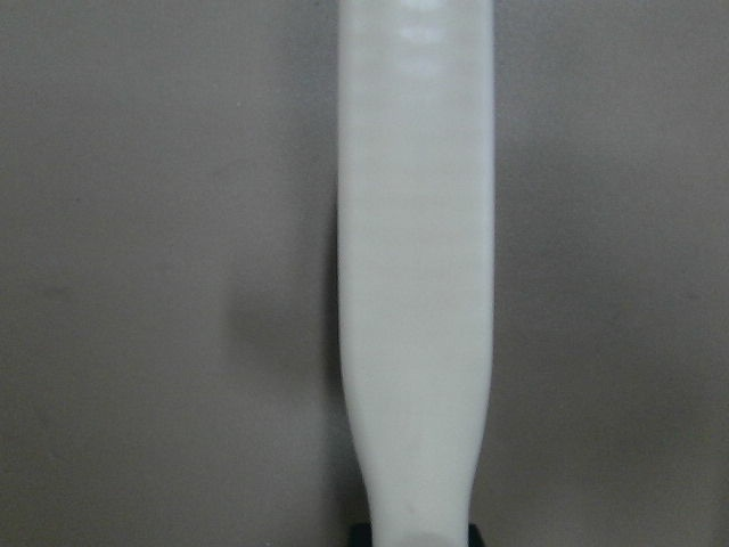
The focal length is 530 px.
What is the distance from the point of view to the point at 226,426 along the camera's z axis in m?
0.227

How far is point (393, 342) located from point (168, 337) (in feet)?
0.465

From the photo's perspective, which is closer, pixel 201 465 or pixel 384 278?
pixel 384 278

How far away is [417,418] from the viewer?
0.399ft

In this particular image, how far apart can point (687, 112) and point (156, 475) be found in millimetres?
275

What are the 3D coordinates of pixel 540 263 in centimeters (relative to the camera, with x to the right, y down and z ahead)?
(7.4, -0.3, 22.4)

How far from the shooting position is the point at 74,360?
0.230 m

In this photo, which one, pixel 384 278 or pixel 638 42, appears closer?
pixel 384 278

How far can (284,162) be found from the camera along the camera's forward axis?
0.751 ft

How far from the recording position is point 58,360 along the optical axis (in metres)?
0.231

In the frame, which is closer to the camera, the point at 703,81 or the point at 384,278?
the point at 384,278

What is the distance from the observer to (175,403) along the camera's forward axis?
8.99 inches

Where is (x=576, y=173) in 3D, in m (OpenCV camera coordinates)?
(0.090, -0.042, 0.224)

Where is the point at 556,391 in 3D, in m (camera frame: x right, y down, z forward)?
(0.080, 0.051, 0.223)

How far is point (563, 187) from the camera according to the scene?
0.224 m

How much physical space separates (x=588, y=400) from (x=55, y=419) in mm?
230

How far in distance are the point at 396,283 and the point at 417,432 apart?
0.035m

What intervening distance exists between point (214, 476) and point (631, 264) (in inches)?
7.86

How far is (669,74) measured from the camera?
223 mm

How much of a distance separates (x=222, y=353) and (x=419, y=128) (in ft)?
0.481

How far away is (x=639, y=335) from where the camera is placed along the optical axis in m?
0.222
